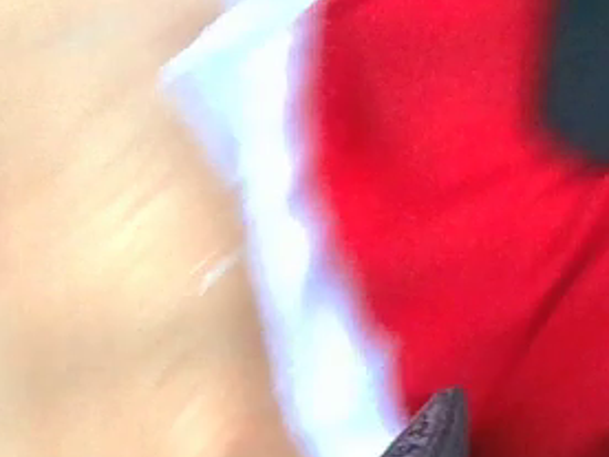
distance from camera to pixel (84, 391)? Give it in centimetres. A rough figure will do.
19 centimetres.

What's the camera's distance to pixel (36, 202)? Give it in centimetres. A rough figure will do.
18 centimetres.

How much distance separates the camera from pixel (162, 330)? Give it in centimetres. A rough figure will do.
19 centimetres.

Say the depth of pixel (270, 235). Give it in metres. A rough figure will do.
0.18 metres.

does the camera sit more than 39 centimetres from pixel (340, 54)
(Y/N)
N.

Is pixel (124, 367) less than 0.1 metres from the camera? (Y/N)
N.

